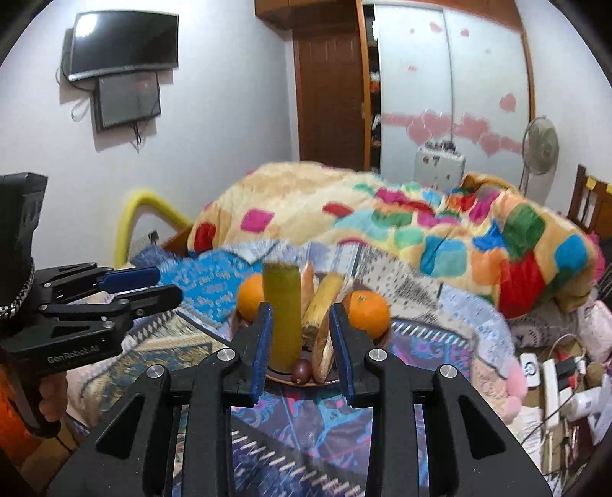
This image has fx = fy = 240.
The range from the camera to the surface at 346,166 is 256.6 cm.
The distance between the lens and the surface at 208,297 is 35.0 cm.
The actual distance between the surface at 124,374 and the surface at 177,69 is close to 169.4 cm.
